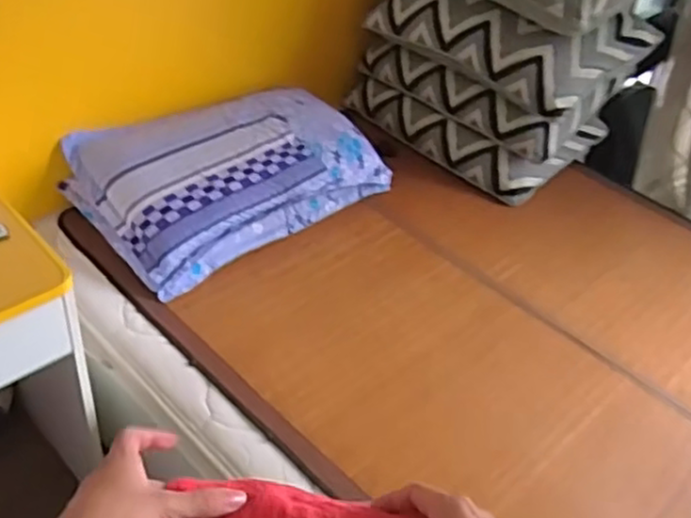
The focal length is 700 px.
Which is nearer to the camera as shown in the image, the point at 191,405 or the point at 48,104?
the point at 191,405

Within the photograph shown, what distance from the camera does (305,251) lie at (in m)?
1.68

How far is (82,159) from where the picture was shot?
5.310ft

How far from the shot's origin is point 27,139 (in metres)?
1.57

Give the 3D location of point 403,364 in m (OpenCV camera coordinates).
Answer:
(0.121, 0.222, 1.472)

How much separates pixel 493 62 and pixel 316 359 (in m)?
0.93

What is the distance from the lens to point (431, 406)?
1.42 m

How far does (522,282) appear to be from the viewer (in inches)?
67.84

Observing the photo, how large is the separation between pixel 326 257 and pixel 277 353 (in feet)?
1.02

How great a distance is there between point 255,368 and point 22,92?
78.0 centimetres

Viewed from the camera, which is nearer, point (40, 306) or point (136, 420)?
point (40, 306)

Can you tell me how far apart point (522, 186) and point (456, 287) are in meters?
0.44

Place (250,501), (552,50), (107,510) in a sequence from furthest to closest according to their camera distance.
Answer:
(552,50) → (250,501) → (107,510)

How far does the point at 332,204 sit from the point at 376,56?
59.5cm

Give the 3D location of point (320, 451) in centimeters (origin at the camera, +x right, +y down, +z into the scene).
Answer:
(-4.7, 36.1, 131.9)

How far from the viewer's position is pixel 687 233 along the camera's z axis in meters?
1.96

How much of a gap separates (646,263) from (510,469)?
737 millimetres

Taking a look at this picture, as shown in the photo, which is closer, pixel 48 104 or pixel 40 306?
pixel 40 306

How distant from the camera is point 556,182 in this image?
2031mm

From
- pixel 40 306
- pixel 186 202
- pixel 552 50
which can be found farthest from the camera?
pixel 552 50

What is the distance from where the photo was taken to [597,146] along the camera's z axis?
7.344 ft

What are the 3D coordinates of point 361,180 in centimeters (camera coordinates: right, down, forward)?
(4.3, -20.4, 182.8)

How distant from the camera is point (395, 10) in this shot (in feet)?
6.52
